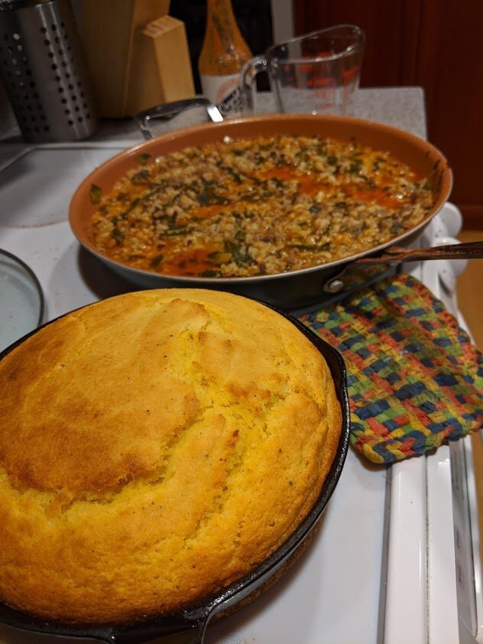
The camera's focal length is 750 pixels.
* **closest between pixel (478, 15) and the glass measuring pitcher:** The glass measuring pitcher.
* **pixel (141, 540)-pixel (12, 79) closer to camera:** Pixel (141, 540).
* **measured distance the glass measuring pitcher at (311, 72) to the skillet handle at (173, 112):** 16.5 cm.
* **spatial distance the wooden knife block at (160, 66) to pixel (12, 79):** 17.5 cm.
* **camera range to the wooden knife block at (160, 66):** 90.7 cm.
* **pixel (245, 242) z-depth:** 67.7 cm.
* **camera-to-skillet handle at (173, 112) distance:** 81.6 cm.
